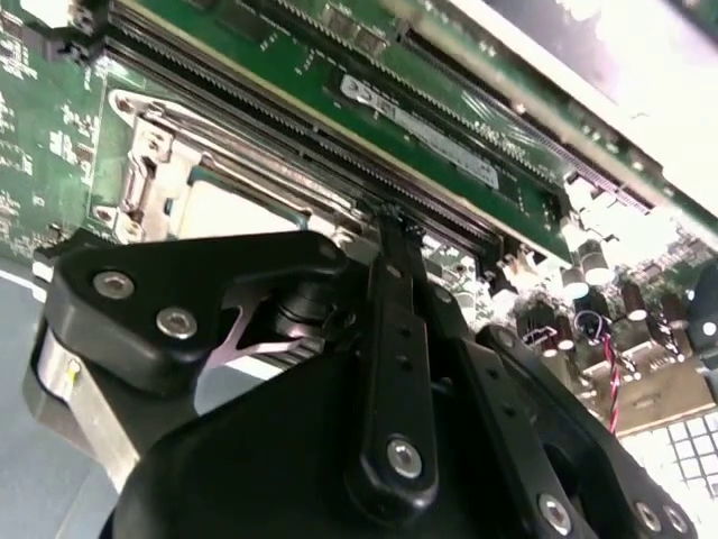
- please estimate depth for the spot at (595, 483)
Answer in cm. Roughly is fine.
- The depth is 8 cm.
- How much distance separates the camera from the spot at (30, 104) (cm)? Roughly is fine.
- The camera is 14 cm from the spot at (30, 104).
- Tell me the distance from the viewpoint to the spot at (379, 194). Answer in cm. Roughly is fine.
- That's 14 cm.
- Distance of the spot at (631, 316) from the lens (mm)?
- Roughly 158 mm.
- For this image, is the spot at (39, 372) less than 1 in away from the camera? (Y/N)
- N
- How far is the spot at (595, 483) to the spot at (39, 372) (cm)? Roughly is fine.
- I get 10 cm.
